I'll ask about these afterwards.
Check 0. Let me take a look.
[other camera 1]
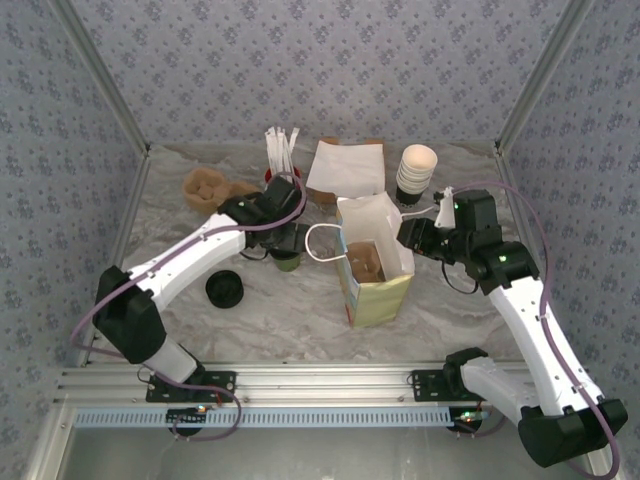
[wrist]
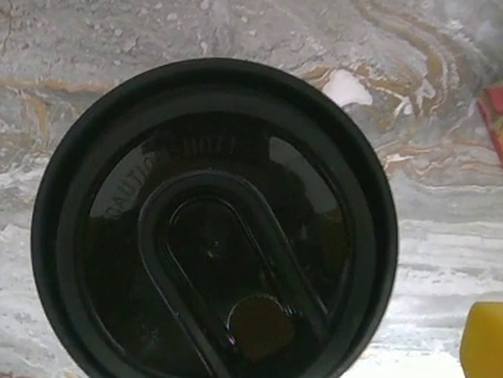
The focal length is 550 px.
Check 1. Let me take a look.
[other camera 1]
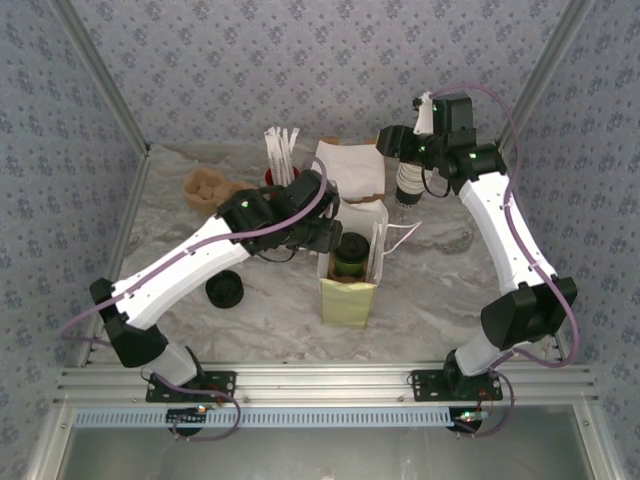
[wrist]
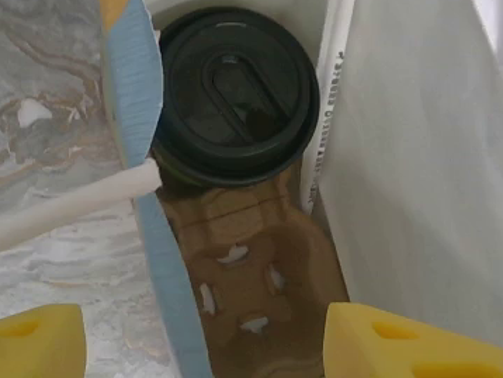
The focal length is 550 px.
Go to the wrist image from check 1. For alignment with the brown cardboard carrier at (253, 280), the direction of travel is right.
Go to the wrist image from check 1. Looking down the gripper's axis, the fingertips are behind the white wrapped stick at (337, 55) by 17.8cm.
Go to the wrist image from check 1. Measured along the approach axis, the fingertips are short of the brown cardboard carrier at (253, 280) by 21.2cm.
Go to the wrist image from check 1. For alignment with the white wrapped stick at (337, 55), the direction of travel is right.
